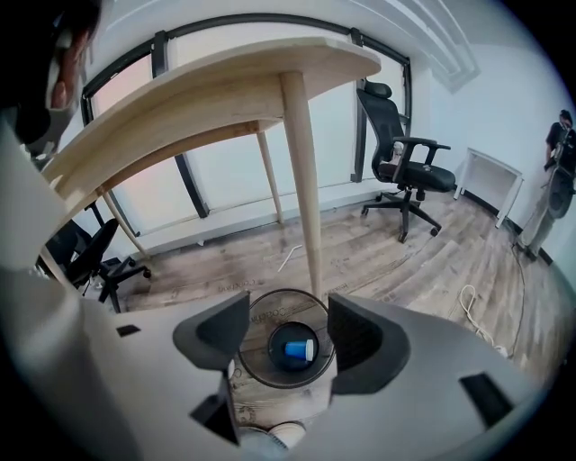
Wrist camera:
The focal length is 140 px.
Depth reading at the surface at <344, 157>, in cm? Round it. 129 centimetres
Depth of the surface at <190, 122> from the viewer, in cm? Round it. 15 centimetres
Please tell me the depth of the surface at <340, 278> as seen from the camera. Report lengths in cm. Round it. 63 centimetres
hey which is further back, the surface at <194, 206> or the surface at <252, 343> the surface at <194, 206>
